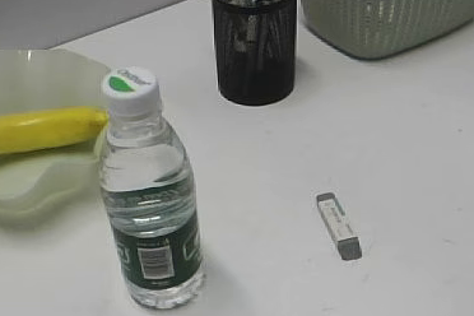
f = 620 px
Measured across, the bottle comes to 2.2 inches.
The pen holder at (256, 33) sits 22.1 inches from the camera.
